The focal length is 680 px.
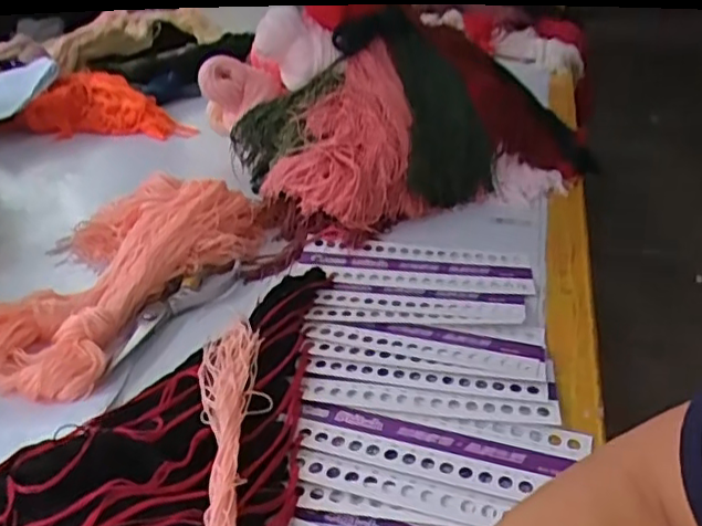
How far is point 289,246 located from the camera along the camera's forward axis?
76.9cm

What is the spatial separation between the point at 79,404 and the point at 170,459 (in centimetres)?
12.5

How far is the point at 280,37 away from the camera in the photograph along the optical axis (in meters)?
0.88

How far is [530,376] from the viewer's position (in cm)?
55.3

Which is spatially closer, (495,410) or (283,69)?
(495,410)

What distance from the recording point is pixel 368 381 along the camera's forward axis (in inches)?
22.06

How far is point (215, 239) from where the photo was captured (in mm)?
715

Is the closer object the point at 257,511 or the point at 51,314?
the point at 257,511

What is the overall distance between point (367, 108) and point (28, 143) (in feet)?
1.98

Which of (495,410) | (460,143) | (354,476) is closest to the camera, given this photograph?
(354,476)

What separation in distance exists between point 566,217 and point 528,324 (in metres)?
0.26

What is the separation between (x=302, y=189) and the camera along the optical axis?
805 millimetres

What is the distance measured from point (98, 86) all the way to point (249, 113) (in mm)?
441

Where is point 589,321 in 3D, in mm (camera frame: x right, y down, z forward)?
(228, 56, 647)

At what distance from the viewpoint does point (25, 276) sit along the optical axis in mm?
754

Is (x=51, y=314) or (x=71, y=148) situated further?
(x=71, y=148)

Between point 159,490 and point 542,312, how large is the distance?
0.40 m

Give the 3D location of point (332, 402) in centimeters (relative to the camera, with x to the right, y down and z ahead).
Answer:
(-1.5, 11.1, 53.9)

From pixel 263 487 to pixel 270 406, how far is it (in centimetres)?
6.7

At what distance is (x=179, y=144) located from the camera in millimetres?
1134

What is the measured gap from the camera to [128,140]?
111.3 centimetres

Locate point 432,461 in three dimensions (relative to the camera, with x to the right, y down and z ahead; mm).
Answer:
(58, 141, 480)

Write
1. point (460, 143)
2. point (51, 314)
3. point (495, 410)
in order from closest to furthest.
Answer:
point (495, 410), point (51, 314), point (460, 143)
